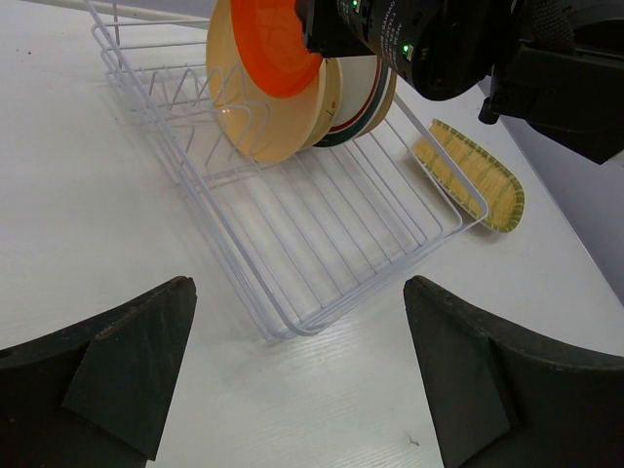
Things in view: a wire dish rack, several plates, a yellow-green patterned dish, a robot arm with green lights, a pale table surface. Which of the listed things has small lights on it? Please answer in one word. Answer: Arm
Compute the norm of the vector from pixel (516, 221) to the plain tan plate at (263, 117). Answer: I get 17 in.
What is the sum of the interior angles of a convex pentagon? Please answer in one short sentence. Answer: The interior angles of a convex pentagon sum to 540 degrees.
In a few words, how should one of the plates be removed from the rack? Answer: Grip its rim and lift upward.
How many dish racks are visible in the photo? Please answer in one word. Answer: One
